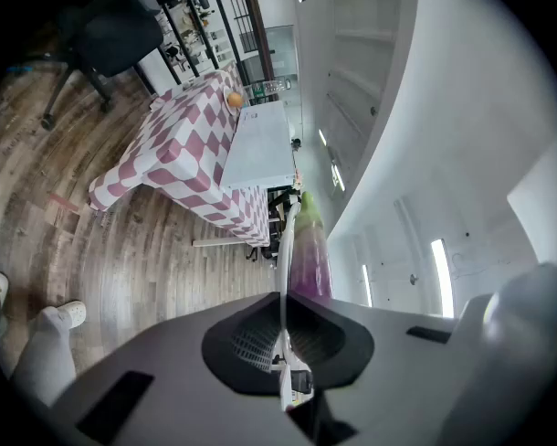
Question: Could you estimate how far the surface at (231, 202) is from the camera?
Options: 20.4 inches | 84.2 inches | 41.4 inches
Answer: 20.4 inches

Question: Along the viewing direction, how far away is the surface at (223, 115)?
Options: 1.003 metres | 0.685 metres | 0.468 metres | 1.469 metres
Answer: 0.468 metres

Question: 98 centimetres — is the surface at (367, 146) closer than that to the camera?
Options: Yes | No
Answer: No

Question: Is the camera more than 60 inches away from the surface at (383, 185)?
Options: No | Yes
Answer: Yes

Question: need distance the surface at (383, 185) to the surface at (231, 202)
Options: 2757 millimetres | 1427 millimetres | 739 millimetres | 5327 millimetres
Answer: 2757 millimetres

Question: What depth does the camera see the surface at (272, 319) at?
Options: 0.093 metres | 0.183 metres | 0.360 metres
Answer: 0.093 metres

